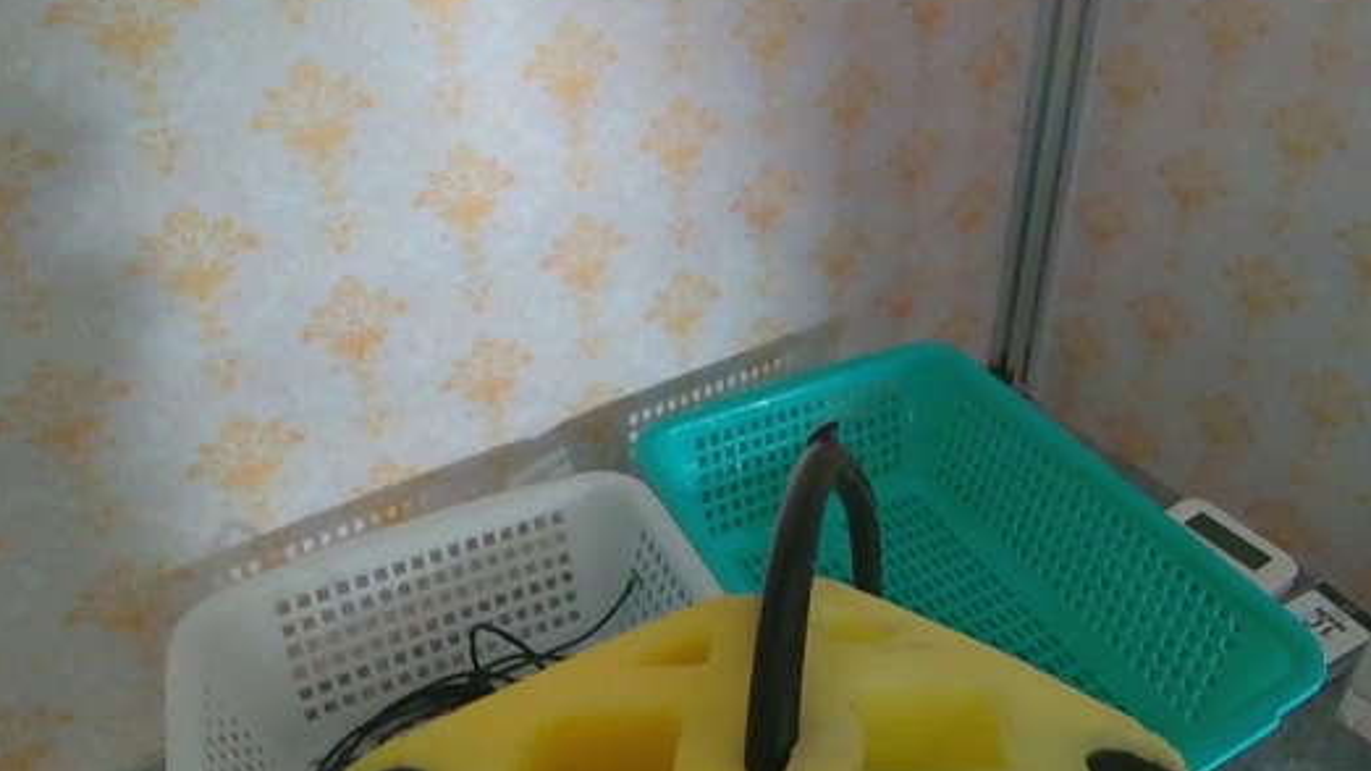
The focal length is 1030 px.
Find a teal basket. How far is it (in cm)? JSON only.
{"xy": [1023, 544], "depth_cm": 70.8}
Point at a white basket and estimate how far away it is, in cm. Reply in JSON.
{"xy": [289, 659], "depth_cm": 56.6}
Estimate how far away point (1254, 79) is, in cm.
72.5
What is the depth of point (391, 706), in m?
0.59
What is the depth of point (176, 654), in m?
0.51
